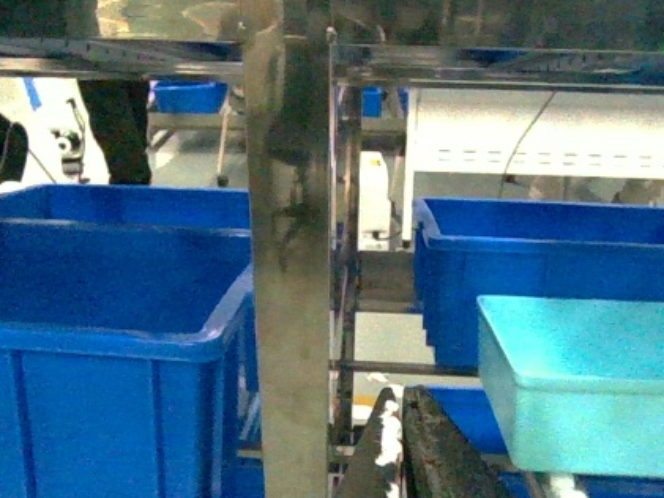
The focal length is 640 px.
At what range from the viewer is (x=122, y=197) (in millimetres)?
1131

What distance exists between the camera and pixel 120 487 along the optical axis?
1.538ft

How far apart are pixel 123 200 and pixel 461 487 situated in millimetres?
1132

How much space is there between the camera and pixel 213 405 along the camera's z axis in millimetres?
471

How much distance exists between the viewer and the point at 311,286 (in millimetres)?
304

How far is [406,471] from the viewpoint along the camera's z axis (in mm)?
91

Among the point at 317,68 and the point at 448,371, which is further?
the point at 448,371

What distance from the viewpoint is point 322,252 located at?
0.297 m

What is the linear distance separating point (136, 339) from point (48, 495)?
0.162 meters

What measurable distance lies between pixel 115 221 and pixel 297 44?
951 mm

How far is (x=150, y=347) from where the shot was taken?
1.384 feet

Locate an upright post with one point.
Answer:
[290, 270]

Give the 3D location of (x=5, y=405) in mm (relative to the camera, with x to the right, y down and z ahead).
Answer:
(-232, 112, 452)

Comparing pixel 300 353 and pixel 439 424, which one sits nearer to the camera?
pixel 439 424

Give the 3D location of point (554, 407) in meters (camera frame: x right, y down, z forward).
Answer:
(0.197, 0.141, 0.555)

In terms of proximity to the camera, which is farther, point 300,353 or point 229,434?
point 229,434

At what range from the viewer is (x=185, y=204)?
3.662ft

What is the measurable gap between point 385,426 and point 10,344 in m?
0.412
